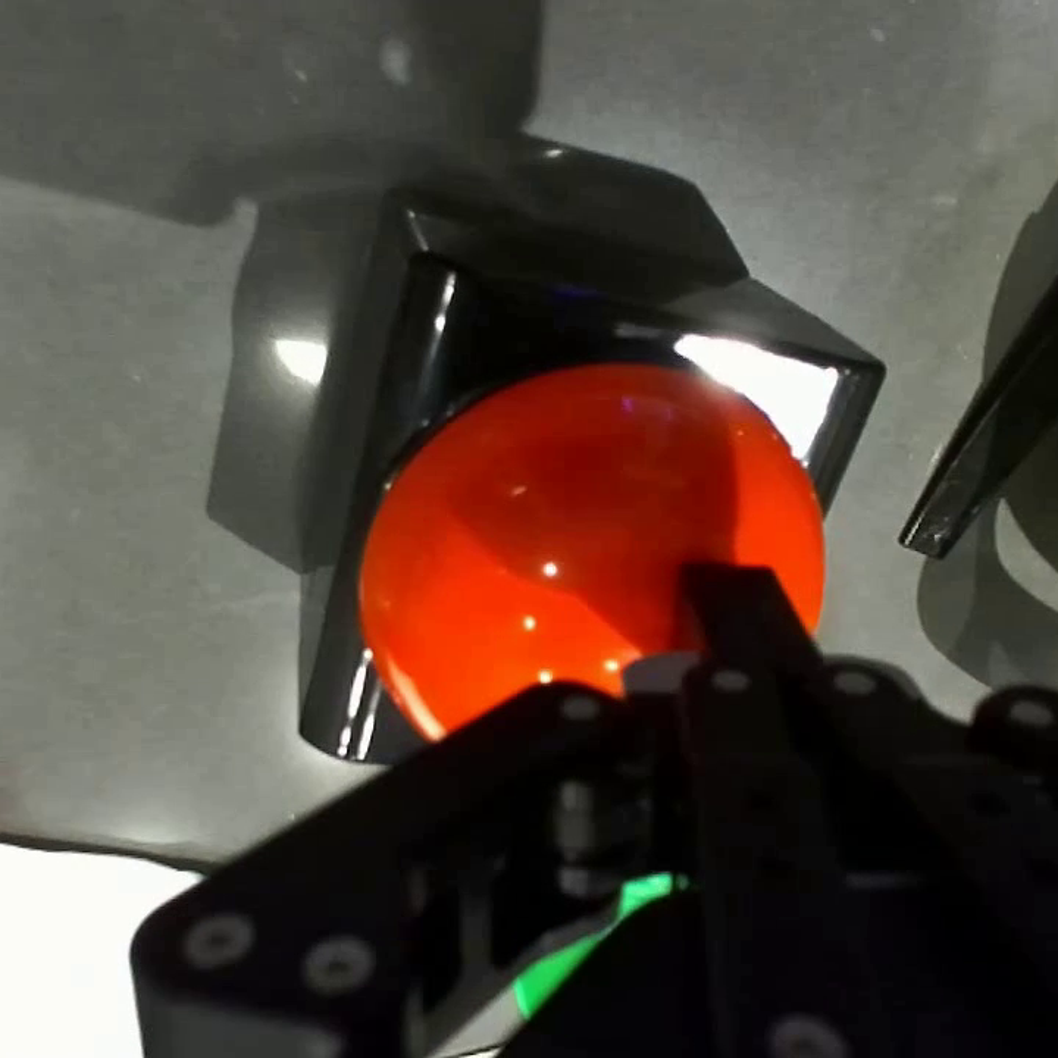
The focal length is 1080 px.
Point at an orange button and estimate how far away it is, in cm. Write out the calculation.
Location: (616, 475)
Edges: (360, 603), (796, 462)
Apparent size = √((796 − 360)² + (603 − 462)²) = 458 px
Real size ≈ 8.0 cm
Distance = focal length × real size ÷ apparent size = 1080 × 8.0 ÷ 458 = 18.9 cm
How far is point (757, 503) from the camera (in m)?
0.180
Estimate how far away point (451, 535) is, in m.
0.176
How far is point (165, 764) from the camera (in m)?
0.314
